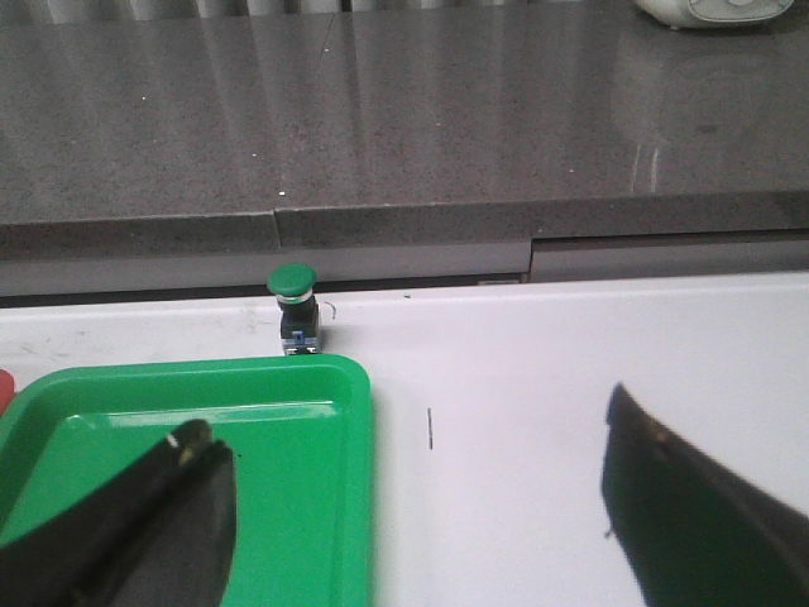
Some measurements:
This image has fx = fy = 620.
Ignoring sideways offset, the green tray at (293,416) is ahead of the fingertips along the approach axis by 31.0 centimeters.
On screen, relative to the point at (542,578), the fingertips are higher.
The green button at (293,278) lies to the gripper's left.
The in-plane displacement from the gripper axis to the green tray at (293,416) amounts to 8.6 centimeters to the left and 18.5 centimeters down.
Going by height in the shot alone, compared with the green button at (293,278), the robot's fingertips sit lower.
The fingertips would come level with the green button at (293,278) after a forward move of 36.1 centimeters.
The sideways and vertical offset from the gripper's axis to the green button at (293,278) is 8.9 centimeters to the left and 9.3 centimeters down.
